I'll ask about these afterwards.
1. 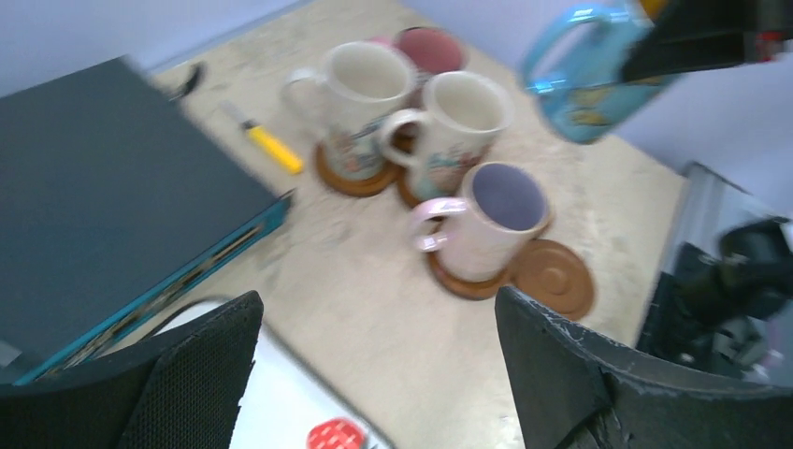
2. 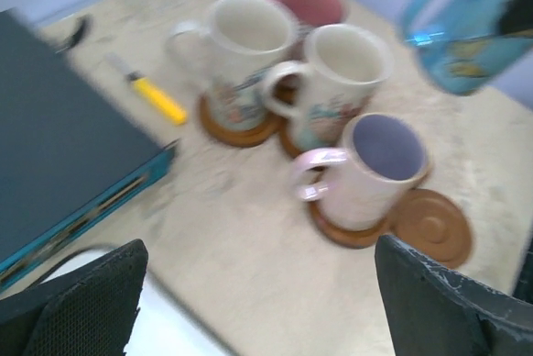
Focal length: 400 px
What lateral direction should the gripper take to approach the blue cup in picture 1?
Right.
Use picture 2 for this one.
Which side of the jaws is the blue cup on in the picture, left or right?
Right.
